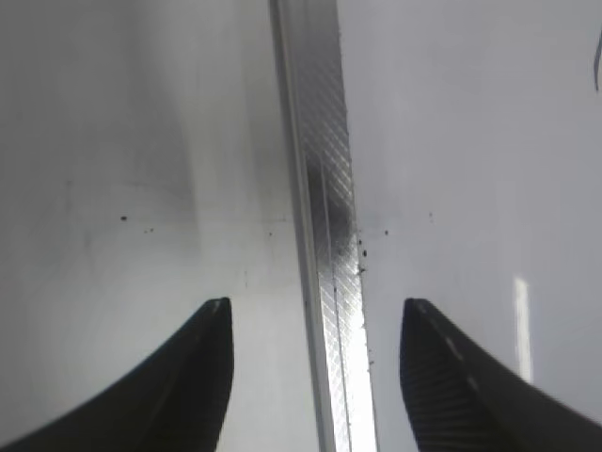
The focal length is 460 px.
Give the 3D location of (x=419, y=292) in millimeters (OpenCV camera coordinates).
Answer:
(45, 31, 178)

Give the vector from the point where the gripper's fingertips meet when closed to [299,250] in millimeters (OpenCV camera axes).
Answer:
(-3, -17, 49)

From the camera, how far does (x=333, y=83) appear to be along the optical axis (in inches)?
6.30

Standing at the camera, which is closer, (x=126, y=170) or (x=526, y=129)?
(x=126, y=170)

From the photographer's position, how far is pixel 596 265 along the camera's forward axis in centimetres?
19.5

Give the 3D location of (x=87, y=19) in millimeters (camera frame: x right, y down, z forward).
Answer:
(-66, -59, 144)

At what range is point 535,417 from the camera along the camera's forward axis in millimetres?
69

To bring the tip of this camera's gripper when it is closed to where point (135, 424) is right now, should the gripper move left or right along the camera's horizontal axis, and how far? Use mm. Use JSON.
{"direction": "left", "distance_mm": 26}

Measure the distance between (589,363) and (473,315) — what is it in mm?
62

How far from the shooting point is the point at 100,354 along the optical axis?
0.517ft

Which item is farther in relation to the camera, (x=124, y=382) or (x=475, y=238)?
(x=475, y=238)

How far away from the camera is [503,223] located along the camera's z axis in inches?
7.18

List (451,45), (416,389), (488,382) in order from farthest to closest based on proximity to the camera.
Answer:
1. (451,45)
2. (416,389)
3. (488,382)

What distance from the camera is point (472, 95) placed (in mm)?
173

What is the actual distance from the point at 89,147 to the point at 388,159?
0.101m

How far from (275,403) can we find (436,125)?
0.392 ft

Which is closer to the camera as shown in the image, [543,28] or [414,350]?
[414,350]

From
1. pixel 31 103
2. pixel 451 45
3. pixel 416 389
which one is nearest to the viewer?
pixel 416 389

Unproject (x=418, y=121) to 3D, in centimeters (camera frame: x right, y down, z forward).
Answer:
(4.3, -3.3, 16.9)

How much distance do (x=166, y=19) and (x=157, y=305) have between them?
0.310 ft

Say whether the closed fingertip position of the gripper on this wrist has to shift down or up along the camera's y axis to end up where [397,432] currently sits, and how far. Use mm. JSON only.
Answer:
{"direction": "down", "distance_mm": 55}

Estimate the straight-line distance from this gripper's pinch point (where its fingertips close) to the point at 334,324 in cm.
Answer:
5.5

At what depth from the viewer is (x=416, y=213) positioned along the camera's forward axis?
174mm

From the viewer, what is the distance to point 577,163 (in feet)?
0.612

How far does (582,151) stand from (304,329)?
0.430 feet

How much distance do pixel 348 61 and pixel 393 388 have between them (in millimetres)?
124

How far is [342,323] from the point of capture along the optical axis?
173 mm
